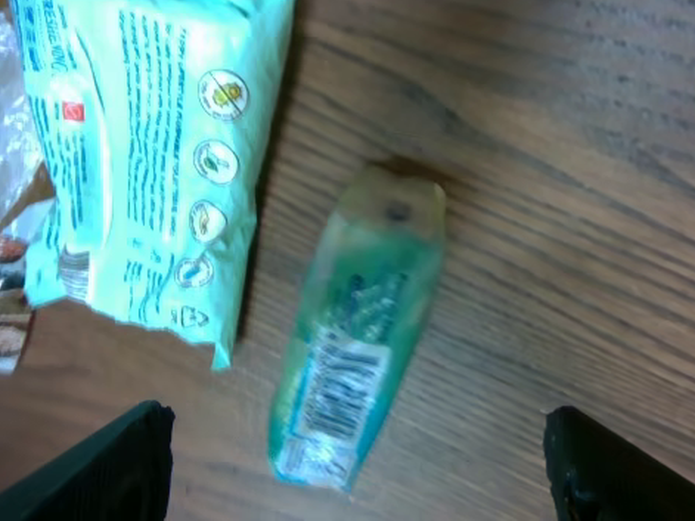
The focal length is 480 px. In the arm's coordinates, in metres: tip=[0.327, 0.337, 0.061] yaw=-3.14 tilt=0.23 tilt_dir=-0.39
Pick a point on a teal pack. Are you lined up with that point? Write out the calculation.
Teal pack: at (369, 285)
Going straight down, the gripper lands at: (385, 381)
Error right in the picture ≈ -0.004 m
Error up in the picture ≈ 0.024 m
Picture right, in the arm's axes = (cos(yaw), sin(yaw)) = (cos(-3.14), sin(-3.14)) = (-1.000, -0.002)
Picture up, in the arm's axes = (-sin(yaw), cos(yaw)) = (0.002, -1.000)
Move = error right × picture right + error up × picture up = -0.004 × (-1.000, -0.002) + 0.024 × (0.002, -1.000) = (0.004, -0.024) m
Goal = tip + move = (0.327, 0.337) + (0.004, -0.024) = (0.331, 0.313) m
Length of the move = √(0.004² + (-0.024)²) = 0.024 m
Lined up (within 0.02 m)? 0.024 ≥ 0.02, so no
